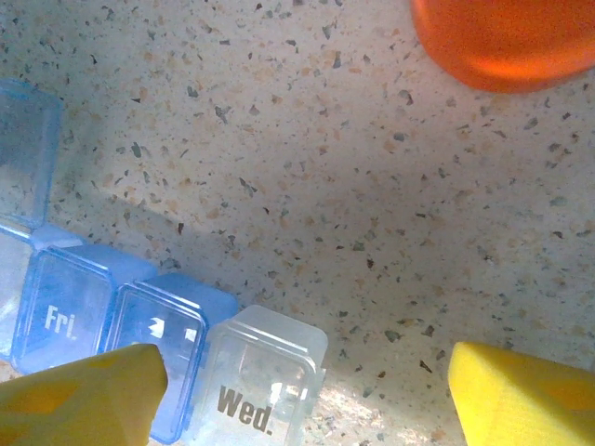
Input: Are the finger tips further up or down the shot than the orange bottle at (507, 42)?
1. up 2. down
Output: 2. down
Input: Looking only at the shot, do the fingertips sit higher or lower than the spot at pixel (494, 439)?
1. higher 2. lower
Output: 1. higher
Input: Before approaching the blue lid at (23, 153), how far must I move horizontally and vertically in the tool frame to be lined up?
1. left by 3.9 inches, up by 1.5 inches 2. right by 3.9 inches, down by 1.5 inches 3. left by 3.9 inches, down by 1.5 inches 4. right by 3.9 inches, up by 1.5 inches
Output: 1. left by 3.9 inches, up by 1.5 inches
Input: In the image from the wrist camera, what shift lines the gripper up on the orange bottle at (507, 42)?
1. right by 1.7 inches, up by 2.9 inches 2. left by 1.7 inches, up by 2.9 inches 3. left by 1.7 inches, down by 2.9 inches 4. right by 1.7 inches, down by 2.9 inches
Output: 1. right by 1.7 inches, up by 2.9 inches
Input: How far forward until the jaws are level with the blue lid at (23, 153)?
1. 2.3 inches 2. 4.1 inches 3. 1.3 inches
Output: 1. 2.3 inches
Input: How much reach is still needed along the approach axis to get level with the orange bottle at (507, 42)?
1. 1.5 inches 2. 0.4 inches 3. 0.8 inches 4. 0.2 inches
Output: 3. 0.8 inches
